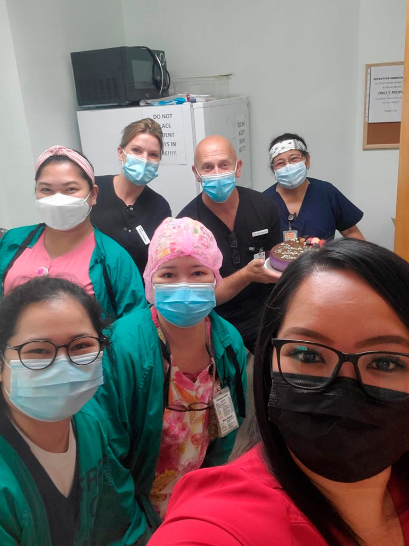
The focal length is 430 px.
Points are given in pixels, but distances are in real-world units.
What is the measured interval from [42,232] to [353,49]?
2.65 metres

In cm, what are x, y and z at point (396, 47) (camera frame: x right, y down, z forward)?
(133, -155, 295)

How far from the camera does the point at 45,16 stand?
8.96ft

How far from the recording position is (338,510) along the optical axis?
2.41ft

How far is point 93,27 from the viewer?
3.24m

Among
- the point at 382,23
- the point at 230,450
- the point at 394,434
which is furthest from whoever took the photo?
the point at 382,23

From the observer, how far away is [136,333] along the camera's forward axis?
1296 mm

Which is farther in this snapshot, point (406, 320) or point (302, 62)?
point (302, 62)

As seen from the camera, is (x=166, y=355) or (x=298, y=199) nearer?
(x=166, y=355)

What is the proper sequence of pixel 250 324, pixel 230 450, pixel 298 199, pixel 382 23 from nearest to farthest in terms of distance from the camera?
pixel 230 450, pixel 250 324, pixel 298 199, pixel 382 23

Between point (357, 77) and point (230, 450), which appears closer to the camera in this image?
point (230, 450)

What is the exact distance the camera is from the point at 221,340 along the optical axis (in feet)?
4.78

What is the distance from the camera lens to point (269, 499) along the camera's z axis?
0.68m

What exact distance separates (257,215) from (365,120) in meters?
1.68

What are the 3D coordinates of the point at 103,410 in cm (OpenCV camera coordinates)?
(-27, 37, 114)

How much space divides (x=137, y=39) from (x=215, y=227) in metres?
2.43

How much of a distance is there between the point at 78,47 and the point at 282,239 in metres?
2.13

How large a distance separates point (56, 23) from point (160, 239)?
2.26 meters

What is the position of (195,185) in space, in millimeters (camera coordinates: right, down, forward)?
(-61, -608, 2965)

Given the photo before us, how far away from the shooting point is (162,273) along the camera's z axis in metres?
1.38

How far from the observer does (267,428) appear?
2.61 feet

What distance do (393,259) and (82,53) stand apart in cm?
285

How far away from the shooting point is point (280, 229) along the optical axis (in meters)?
2.23
